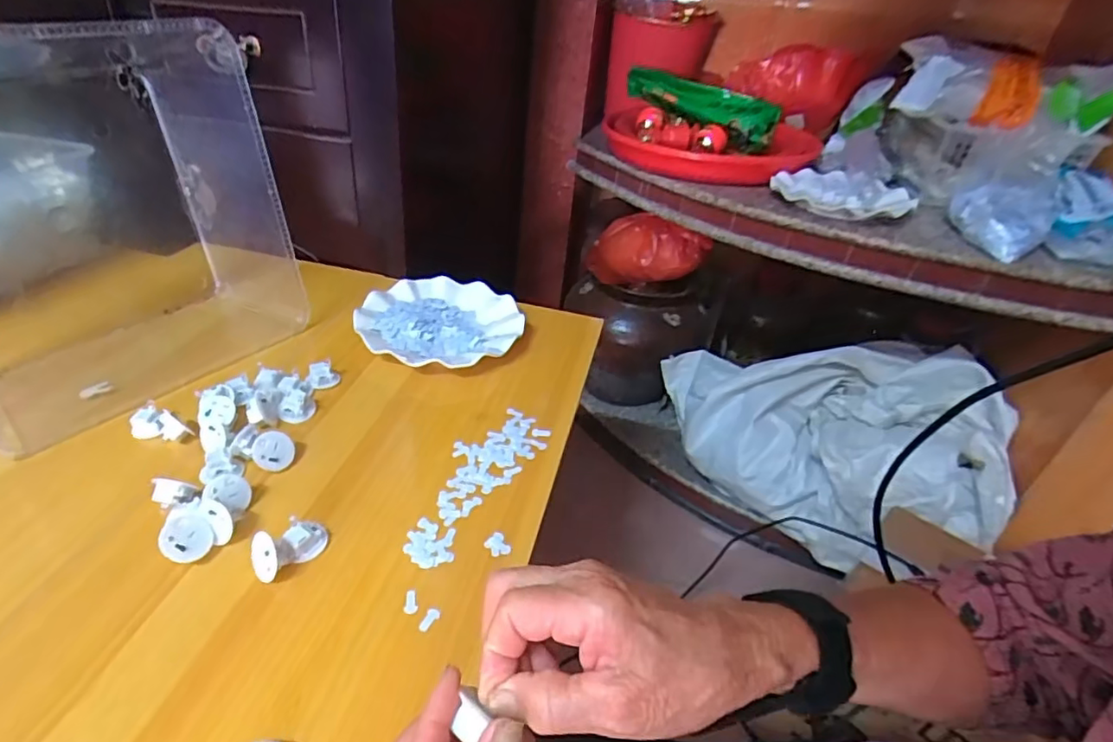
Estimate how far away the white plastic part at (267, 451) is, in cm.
47.8
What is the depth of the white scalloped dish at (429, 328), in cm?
65.9
